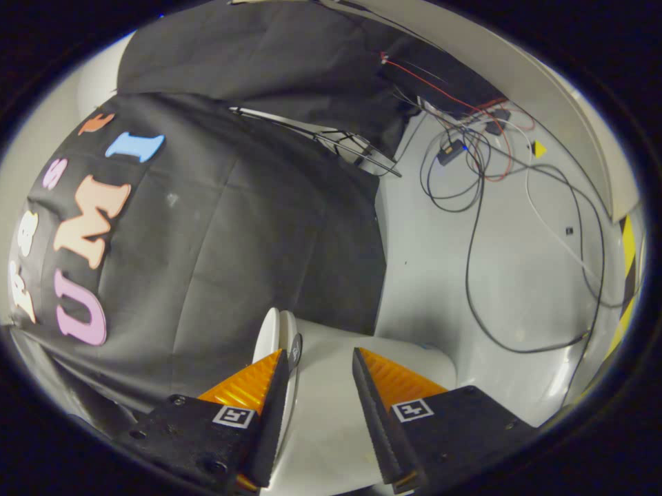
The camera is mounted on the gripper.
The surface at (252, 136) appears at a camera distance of 659 millimetres.
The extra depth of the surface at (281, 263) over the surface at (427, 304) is 135 millimetres.
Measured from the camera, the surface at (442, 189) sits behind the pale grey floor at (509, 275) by 294 millimetres.
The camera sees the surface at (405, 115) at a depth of 931 millimetres.
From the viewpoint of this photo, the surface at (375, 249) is 745 millimetres away.
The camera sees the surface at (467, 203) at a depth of 460 millimetres.
